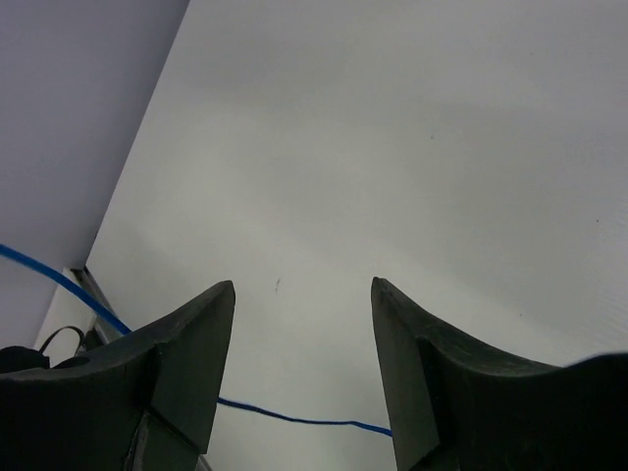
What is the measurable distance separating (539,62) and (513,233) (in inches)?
4.49

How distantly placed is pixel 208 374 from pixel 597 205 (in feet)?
0.725

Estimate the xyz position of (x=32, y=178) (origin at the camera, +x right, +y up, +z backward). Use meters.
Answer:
(-0.459, 0.098, -0.621)

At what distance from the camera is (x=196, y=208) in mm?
472

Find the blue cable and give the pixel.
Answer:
(295, 420)

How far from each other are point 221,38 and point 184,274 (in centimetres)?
31.9

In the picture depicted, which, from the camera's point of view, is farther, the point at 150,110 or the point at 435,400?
the point at 150,110

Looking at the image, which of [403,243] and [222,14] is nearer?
[403,243]

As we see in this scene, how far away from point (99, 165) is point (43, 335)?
1.087 ft

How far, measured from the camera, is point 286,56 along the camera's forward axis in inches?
16.61

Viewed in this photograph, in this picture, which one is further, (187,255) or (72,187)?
(72,187)

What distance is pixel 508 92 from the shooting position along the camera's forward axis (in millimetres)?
258

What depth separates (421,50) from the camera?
0.310 m

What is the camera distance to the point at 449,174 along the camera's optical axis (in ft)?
0.897

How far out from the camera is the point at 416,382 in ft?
0.281

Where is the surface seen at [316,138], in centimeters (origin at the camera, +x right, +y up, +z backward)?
(0.0, 9.4, -36.5)

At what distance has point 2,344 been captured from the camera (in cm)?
69.5

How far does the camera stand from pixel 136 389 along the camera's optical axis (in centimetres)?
7.0
